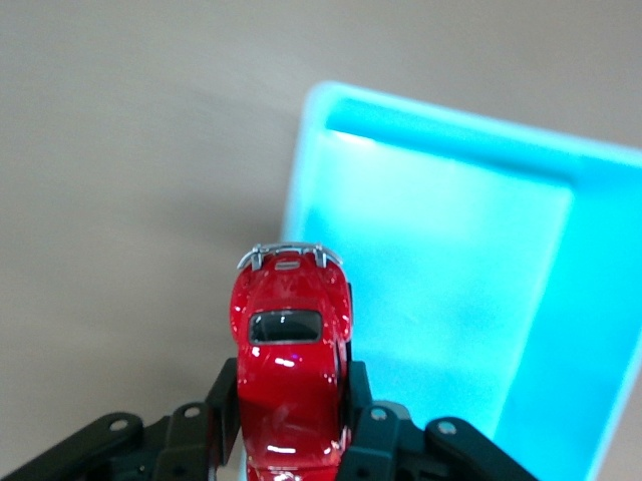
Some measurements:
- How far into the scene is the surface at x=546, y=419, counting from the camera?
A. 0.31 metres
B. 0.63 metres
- A
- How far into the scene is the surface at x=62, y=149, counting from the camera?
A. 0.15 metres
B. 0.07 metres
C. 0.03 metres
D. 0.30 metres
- D
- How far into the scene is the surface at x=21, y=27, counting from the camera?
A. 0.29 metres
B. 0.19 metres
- A
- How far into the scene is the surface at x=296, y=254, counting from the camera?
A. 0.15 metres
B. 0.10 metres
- A
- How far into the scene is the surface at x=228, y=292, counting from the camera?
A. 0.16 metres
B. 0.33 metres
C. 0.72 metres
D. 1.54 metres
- B
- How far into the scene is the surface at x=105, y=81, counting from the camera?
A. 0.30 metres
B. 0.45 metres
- A
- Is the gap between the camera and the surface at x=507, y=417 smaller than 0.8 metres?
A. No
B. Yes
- B
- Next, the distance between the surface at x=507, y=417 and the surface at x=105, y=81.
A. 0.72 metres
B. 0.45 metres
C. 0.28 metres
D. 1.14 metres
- B
